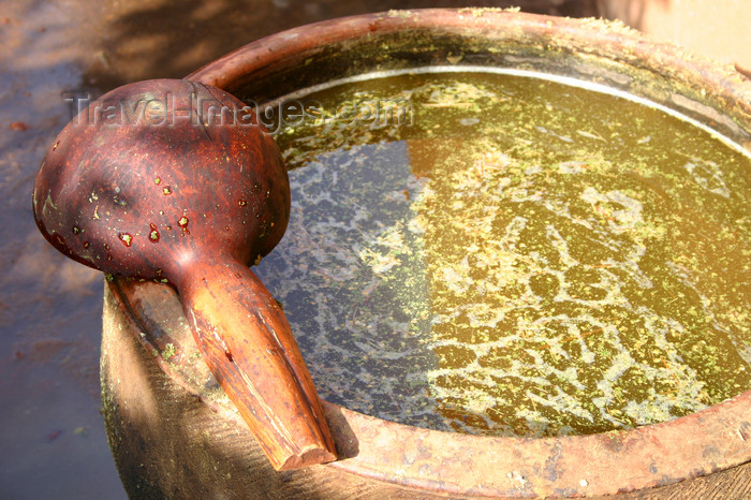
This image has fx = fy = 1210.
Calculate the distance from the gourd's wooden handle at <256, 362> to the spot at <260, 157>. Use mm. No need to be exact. 153
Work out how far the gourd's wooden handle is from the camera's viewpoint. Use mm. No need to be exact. 701
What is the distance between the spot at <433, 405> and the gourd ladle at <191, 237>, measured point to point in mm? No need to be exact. 198
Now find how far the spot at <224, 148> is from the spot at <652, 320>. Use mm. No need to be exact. 333
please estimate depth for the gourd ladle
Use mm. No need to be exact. 760
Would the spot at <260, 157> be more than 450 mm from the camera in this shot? Yes
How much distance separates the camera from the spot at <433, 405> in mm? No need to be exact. 813
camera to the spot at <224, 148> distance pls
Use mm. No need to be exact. 771
